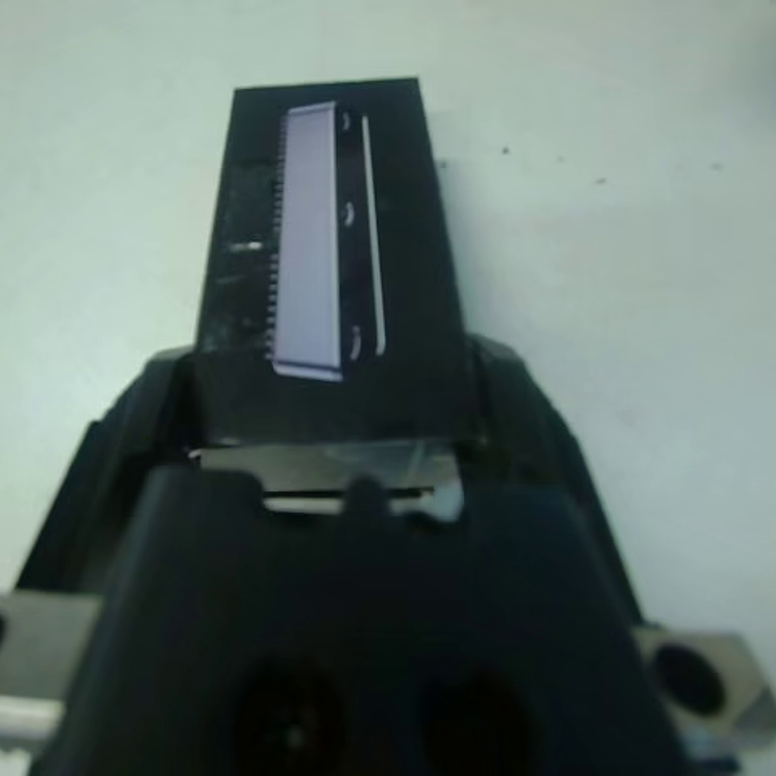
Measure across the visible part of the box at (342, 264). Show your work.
Real size ~ 5.5 cm
Opposite edges: (207, 272), (452, 258)
Apparent size = sqrt((452 - 207)**2 + (272 - 258)**2) = 245 px
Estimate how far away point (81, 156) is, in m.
0.192
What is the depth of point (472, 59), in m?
0.183
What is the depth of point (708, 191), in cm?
15.8
